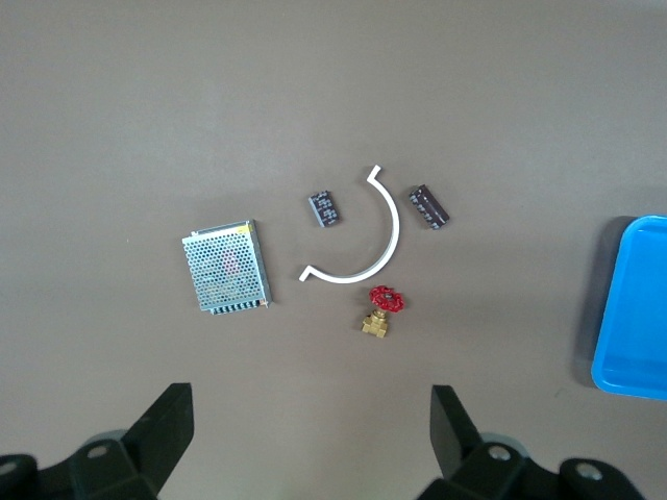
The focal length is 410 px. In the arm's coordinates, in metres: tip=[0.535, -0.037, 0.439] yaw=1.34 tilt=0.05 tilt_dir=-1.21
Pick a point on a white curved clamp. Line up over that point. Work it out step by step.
White curved clamp: pixel (373, 270)
Going straight down, the gripper lands at: (341, 261)
Gap right in the image ~ 0.046 m
Gap up in the image ~ -0.010 m
Image right, in the arm's axes = (cos(yaw), sin(yaw)) = (cos(1.34), sin(1.34)) = (0.229, 0.973)
Image up, in the arm's axes = (-sin(yaw), cos(yaw)) = (-0.973, 0.229)
Move = gap right * image right + gap up * image up = 0.046 * (0.229, 0.973) + (-0.010) * (-0.973, 0.229) = (0.020, 0.042) m
New position = tip + move = (0.535, -0.037) + (0.020, 0.042) = (0.555, 0.005) m
Length of the move = sqrt(0.020**2 + 0.042**2) = 0.047 m
Lined up before moving (within 0.02 m)? 0.047 >= 0.02, so no
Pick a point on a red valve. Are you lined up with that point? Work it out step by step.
Red valve: pixel (383, 296)
Going straight down, the gripper lands at: (341, 261)
Gap right in the image ~ 0.059 m
Gap up in the image ~ -0.047 m
Image right, in the arm's axes = (cos(yaw), sin(yaw)) = (cos(1.34), sin(1.34)) = (0.229, 0.973)
Image up, in the arm's axes = (-sin(yaw), cos(yaw)) = (-0.973, 0.229)
Move = gap right * image right + gap up * image up = 0.059 * (0.229, 0.973) + (-0.047) * (-0.973, 0.229) = (0.059, 0.047) m
New position = tip + move = (0.535, -0.037) + (0.059, 0.047) = (0.594, 0.010) m
Length of the move = sqrt(0.059**2 + 0.047**2) = 0.075 m
Lined up (within 0.02 m)? 0.075 >= 0.02, so no
